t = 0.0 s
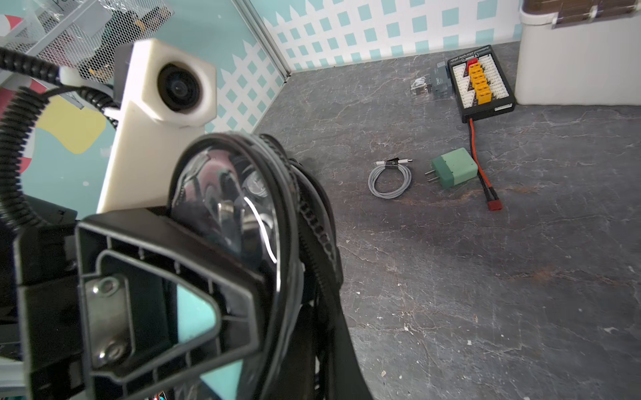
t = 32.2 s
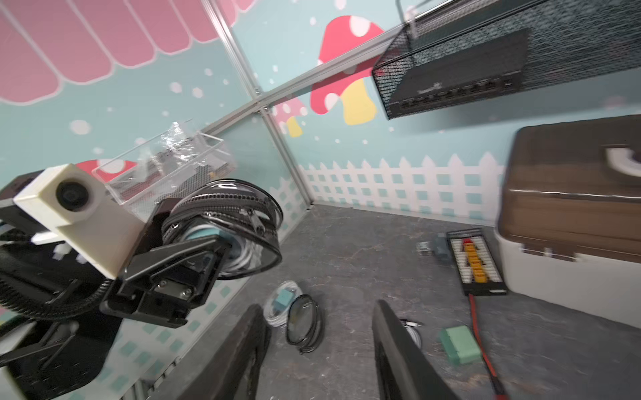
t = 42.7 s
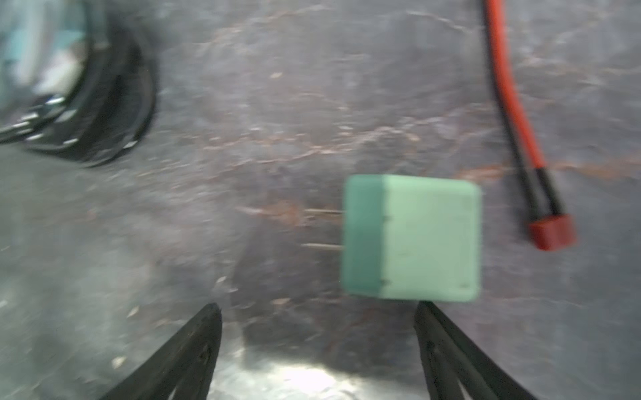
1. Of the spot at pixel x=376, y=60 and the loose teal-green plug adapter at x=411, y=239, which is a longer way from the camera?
spot at pixel x=376, y=60
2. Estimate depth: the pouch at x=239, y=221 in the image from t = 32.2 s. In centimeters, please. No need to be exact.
15
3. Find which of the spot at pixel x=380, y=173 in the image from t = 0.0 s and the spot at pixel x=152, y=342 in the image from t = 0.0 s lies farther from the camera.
spot at pixel x=380, y=173 in the image from t = 0.0 s
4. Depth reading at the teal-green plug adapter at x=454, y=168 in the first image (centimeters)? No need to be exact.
32
